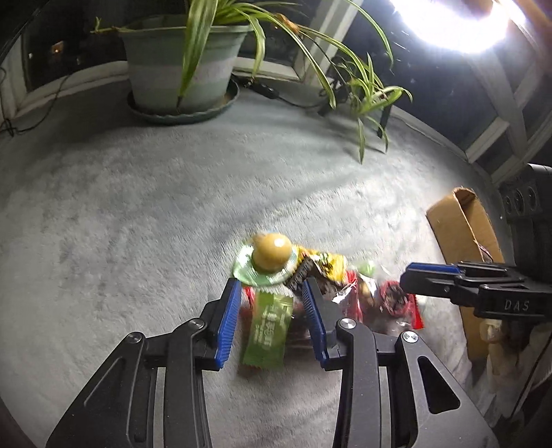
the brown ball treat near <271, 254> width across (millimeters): 28
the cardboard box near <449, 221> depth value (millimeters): 216
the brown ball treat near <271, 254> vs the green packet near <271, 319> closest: green packet
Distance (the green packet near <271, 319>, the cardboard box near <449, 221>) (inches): 10.7
